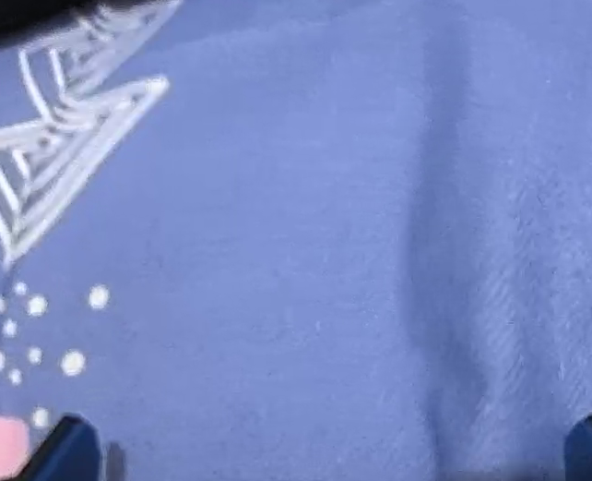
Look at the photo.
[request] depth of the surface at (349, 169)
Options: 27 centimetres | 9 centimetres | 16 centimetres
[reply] 16 centimetres
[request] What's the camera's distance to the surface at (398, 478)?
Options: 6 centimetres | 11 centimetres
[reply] 11 centimetres
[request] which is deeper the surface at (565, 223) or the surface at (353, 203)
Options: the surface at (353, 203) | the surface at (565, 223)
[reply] the surface at (353, 203)
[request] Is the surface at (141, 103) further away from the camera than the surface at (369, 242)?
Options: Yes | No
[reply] Yes
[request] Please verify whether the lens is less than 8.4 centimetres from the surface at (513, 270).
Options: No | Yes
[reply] No
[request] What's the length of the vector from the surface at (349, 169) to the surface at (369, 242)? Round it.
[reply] 2 centimetres
